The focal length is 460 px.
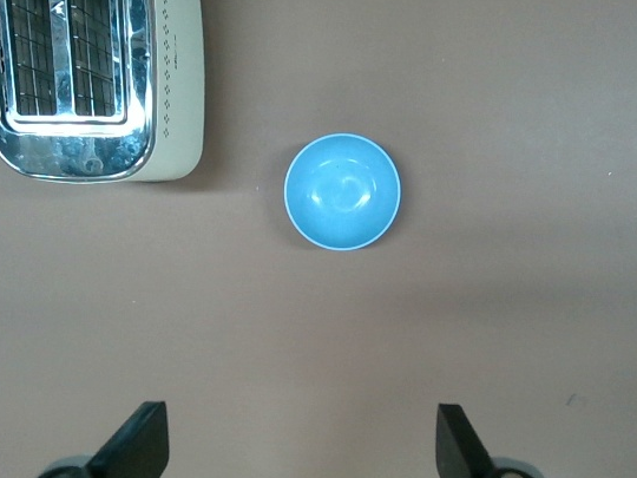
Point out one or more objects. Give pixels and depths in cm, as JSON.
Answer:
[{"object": "blue bowl", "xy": [343, 191], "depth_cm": 57.1}, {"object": "toaster", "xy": [92, 71], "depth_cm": 43.5}]

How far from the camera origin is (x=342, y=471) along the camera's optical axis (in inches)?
25.11

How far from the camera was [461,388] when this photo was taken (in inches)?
24.20

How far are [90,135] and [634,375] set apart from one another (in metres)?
0.719

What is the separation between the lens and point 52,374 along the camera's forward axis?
635mm

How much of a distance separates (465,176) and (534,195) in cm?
9.3

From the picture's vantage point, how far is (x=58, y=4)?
0.403 meters

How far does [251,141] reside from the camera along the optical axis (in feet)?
1.922

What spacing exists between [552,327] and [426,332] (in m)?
0.170

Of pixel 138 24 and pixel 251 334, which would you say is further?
pixel 251 334

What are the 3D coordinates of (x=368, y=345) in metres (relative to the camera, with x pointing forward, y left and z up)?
(0.612, -0.068, -0.144)

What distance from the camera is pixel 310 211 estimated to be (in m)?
0.569

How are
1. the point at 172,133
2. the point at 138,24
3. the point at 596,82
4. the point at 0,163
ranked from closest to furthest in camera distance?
the point at 138,24
the point at 172,133
the point at 596,82
the point at 0,163

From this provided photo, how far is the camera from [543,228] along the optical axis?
582mm

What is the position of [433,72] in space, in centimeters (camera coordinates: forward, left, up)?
(56.4, -14.1, 20.4)

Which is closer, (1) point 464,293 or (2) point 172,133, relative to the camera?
(2) point 172,133

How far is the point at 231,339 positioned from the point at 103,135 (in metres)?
0.316

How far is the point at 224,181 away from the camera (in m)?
0.593
